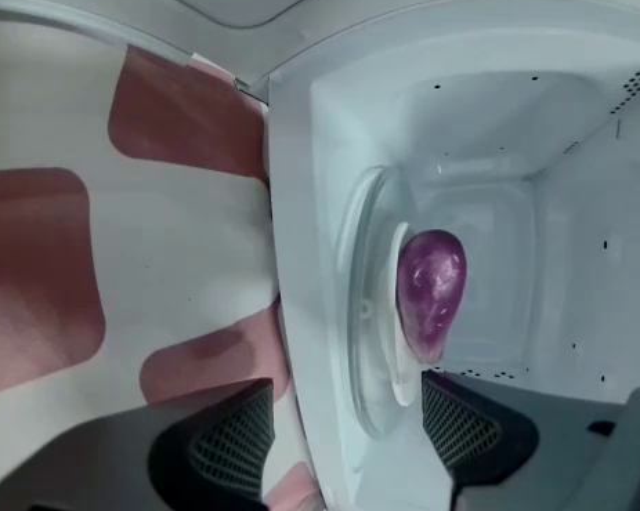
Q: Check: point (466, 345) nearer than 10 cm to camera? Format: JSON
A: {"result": false}
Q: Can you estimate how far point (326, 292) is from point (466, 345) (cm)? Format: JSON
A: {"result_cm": 30.4}
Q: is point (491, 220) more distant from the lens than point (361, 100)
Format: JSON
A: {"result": true}
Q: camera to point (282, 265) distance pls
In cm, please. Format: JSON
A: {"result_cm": 10.3}
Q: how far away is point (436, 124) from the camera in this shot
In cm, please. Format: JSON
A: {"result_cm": 15.3}
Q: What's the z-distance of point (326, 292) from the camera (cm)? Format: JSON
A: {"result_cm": 9.5}
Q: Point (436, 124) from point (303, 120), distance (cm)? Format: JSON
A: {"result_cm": 13.7}
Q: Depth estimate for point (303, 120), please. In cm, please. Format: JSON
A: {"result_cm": 8.9}
